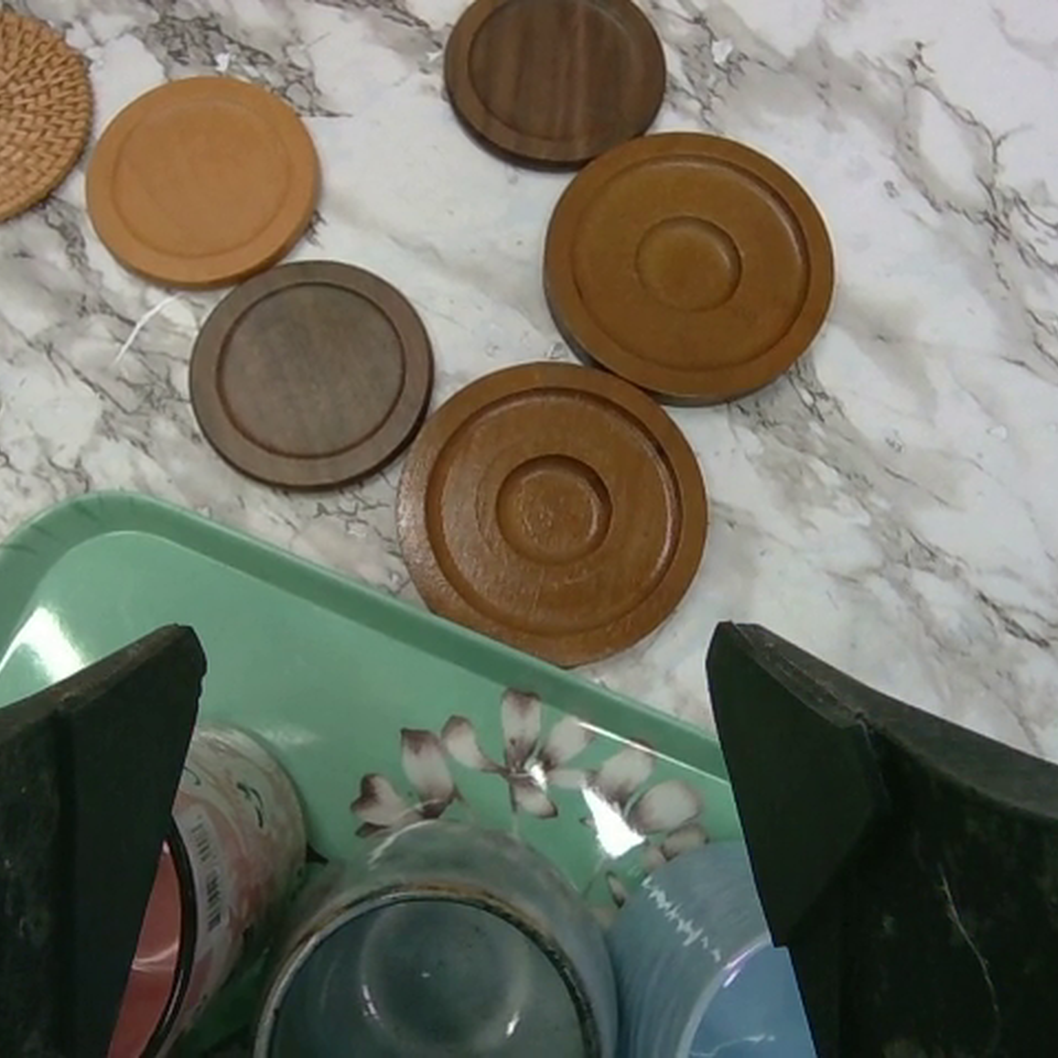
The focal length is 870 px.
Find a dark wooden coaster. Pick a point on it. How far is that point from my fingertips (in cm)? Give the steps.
Where the fingertips would meet: pixel (453, 639), depth ≈ 14.9 cm
Dark wooden coaster: pixel (688, 258), depth ≈ 33.1 cm
Forward = object depth − fingertip depth = 33.1 − 14.9 = 18.2 cm
Right of the fingertips ≈ 8.1 cm
Down from the fingertips ≈ -12.3 cm
Total distance = √(forward² + right² + down²) = √(18.2² + 8.1² + (-12.3)²) = 23.4 cm
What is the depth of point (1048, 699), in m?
0.305
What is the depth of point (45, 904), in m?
0.096
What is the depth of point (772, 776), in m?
0.119
